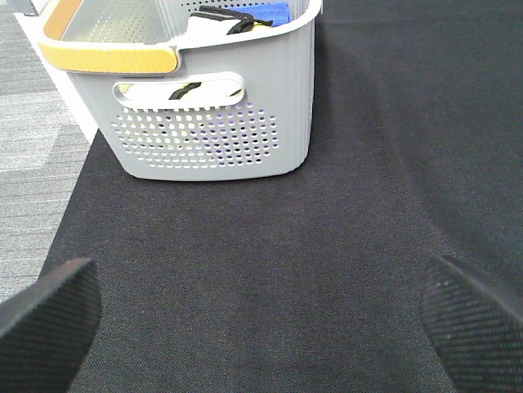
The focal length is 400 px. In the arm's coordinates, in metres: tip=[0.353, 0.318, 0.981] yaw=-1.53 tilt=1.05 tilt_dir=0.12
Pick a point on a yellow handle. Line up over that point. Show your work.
Yellow handle: at (107, 56)
Spot straight below the gripper: below the image
Gap right in the image ≈ -0.133 m
Gap up in the image ≈ 0.234 m
Image right, in the arm's axes = (cos(yaw), sin(yaw)) = (cos(-1.53), sin(-1.53)) = (0.041, -0.999)
Image up, in the arm's axes = (-sin(yaw), cos(yaw)) = (0.999, 0.041)
Move = gap right × image right + gap up × image up = -0.133 × (0.041, -0.999) + 0.234 × (0.999, 0.041) = (0.228, 0.142) m
New position = tip + move = (0.353, 0.318) + (0.228, 0.142) = (0.581, 0.460) m
Distance to move = √(0.228² + 0.142²) = 0.269 m
Already lined up (within 0.02 m)? 0.269 ≥ 0.02, so no
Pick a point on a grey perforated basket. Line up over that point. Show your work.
Grey perforated basket: at (221, 132)
Spot straight below the gripper: below the image
Gap right in the image ≈ -0.055 m
Gap up in the image ≈ 0.237 m
Image right, in the arm's axes = (cos(yaw), sin(yaw)) = (cos(-1.53), sin(-1.53)) = (0.041, -0.999)
Image up, in the arm's axes = (-sin(yaw), cos(yaw)) = (0.999, 0.041)
Move = gap right × image right + gap up × image up = -0.055 × (0.041, -0.999) + 0.237 × (0.999, 0.041) = (0.235, 0.065) m
New position = tip + move = (0.353, 0.318) + (0.235, 0.065) = (0.588, 0.383) m
Distance to move = √(0.235² + 0.065²) = 0.244 m
Already lined up (within 0.02 m)? 0.244 ≥ 0.02, so no
